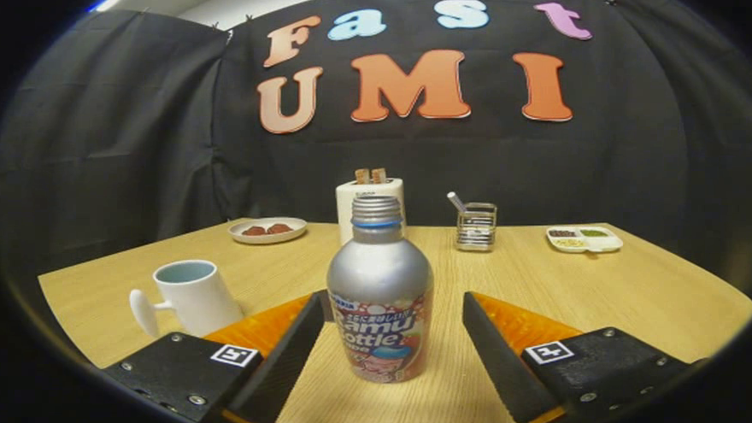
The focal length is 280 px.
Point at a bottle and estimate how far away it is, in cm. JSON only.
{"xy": [378, 271], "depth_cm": 16.2}
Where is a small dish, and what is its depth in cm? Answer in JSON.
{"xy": [253, 239], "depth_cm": 63.6}
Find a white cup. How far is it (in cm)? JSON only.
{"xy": [192, 288], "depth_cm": 20.7}
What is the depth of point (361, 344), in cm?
17.2
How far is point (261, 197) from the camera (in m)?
1.10
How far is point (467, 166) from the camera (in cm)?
85.6
